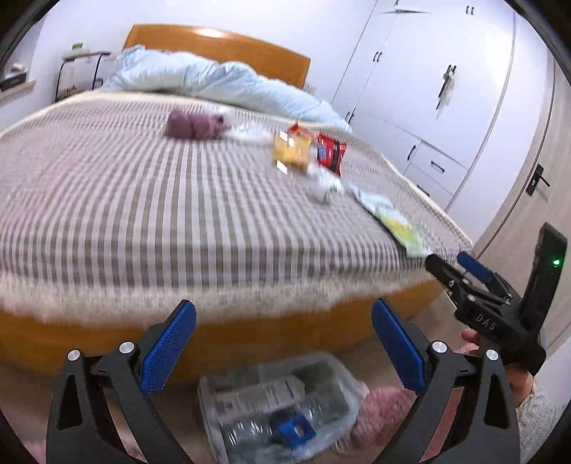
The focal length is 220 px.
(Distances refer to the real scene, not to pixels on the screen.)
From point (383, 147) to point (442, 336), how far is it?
141.7 centimetres

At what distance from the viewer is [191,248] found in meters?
0.164

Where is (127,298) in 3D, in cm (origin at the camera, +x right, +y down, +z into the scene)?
(-12.1, 4.6, 13.7)

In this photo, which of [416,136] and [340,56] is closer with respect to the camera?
[416,136]

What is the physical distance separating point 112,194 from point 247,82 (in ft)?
3.053

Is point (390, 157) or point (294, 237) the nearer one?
point (294, 237)

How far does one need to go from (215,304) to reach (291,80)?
2215mm

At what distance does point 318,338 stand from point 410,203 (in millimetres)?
463

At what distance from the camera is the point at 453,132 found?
96.0 cm

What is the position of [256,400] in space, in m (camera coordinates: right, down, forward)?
(-0.056, 0.336, 0.370)

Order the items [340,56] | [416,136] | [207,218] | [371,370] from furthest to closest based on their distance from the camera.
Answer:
[340,56] → [416,136] → [371,370] → [207,218]

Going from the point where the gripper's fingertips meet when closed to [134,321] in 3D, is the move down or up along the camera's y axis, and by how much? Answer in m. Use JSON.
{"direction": "down", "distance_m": 0.033}

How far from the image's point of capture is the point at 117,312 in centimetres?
13.2

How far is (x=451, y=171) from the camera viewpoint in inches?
40.32

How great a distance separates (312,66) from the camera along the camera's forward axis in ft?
5.603

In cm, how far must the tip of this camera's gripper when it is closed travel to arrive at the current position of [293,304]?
8.4

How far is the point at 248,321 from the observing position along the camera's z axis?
0.202 metres

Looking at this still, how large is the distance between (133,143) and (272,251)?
0.837 feet

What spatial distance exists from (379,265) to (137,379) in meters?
0.274

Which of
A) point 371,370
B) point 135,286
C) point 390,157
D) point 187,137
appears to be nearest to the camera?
point 135,286

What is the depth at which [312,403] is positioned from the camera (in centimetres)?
38.7

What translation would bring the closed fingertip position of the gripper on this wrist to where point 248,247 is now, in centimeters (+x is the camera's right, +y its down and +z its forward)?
(-2.8, -2.9, 5.4)

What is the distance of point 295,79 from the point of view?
1716 mm

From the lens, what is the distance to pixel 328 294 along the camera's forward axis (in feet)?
0.742

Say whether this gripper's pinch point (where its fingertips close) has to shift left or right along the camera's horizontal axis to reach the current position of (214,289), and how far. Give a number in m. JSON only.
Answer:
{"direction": "left", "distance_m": 0.055}

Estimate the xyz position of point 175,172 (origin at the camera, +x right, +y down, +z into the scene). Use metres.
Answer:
(-0.119, -0.075, 0.216)

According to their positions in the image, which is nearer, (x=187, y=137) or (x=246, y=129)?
(x=187, y=137)
